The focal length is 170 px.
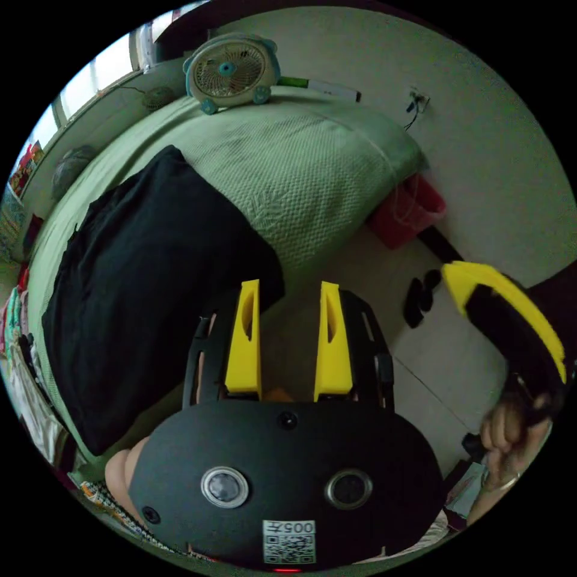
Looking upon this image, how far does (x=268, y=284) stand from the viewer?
25.4 cm

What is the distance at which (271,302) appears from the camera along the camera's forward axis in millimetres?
268
